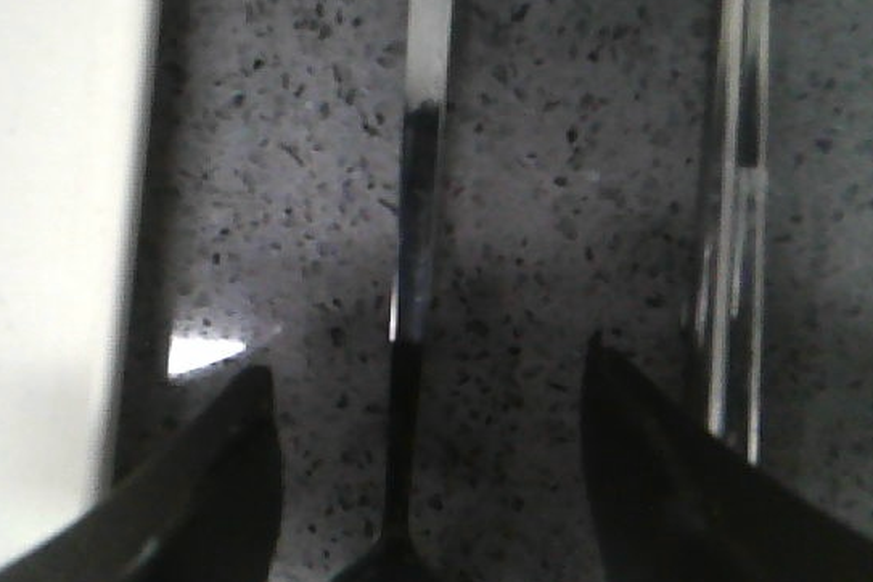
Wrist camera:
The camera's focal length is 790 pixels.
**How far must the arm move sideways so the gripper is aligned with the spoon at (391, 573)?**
Left 0.7 cm

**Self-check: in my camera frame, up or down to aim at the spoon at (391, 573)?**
Down

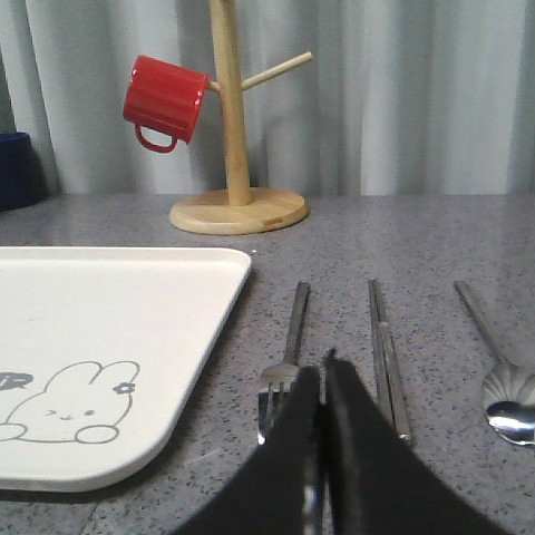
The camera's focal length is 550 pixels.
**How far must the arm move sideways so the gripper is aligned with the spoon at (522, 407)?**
Right 9.7 cm

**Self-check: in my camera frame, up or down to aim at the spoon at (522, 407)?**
Down

